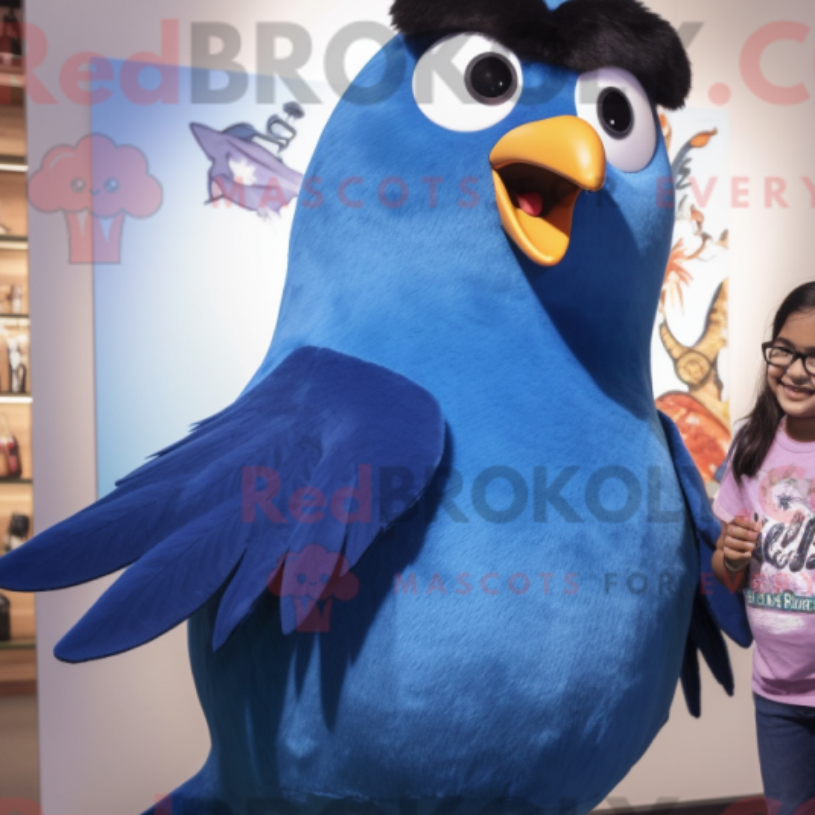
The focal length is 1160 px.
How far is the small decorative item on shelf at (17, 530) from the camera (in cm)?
507.8
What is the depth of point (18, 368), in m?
5.035
